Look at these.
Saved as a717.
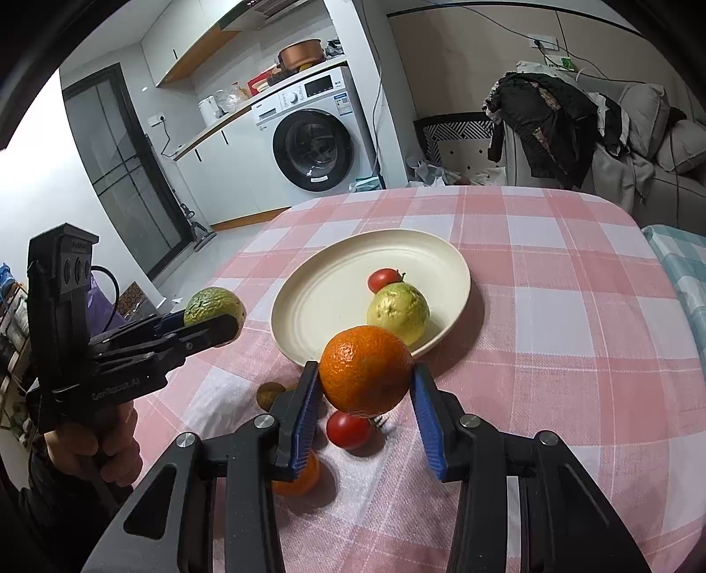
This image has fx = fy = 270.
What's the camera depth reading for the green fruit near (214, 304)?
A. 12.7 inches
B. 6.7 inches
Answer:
B
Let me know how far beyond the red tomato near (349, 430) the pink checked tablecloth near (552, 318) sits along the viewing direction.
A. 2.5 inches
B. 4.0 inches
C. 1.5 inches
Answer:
C
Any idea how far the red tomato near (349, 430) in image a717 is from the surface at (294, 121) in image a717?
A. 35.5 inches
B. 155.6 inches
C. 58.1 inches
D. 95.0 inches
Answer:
C
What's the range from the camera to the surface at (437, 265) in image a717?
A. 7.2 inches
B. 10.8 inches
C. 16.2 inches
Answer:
B
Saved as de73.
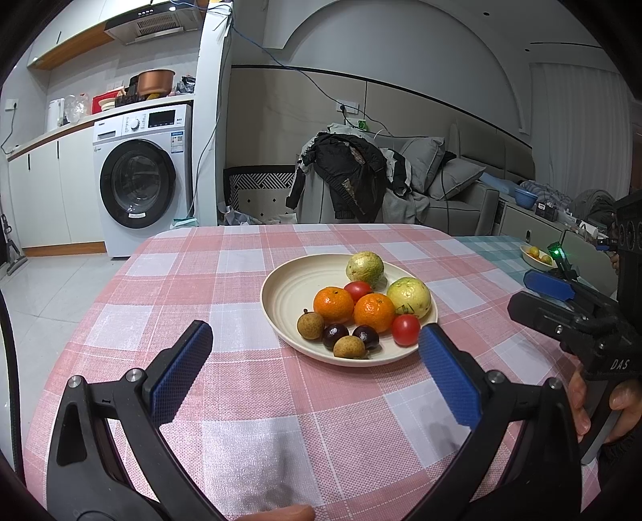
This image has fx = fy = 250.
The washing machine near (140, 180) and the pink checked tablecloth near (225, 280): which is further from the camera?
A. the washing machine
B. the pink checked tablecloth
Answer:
A
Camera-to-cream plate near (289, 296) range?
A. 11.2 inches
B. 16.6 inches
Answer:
A
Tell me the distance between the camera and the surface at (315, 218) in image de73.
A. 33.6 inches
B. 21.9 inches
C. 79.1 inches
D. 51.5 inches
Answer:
D
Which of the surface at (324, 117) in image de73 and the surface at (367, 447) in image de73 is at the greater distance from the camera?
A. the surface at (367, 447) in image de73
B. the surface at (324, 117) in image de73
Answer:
B
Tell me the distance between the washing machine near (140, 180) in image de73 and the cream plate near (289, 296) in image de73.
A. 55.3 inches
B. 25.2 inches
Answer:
A
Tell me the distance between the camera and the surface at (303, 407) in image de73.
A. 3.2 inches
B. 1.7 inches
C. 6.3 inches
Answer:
C
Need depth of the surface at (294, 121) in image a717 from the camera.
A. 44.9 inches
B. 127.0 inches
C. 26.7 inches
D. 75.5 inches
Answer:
A
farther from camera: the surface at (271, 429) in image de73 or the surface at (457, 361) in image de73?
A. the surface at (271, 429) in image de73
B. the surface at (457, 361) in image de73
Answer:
A
